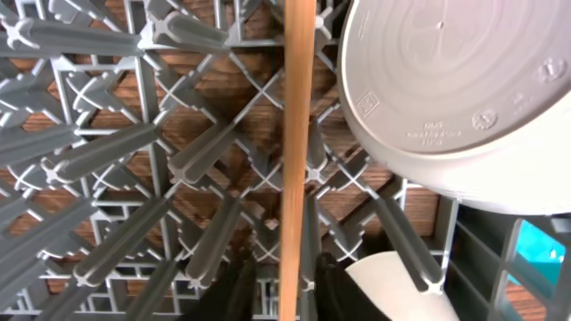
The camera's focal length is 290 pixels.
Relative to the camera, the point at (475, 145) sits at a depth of 8 cm.
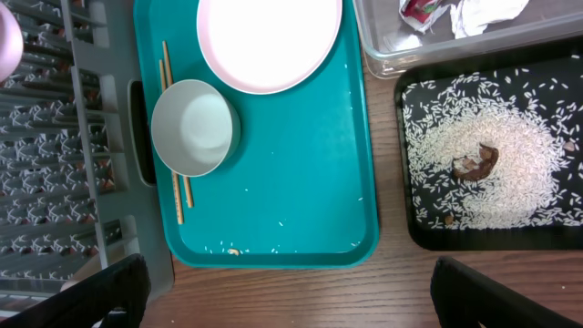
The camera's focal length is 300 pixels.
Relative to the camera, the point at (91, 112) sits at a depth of 36 cm.
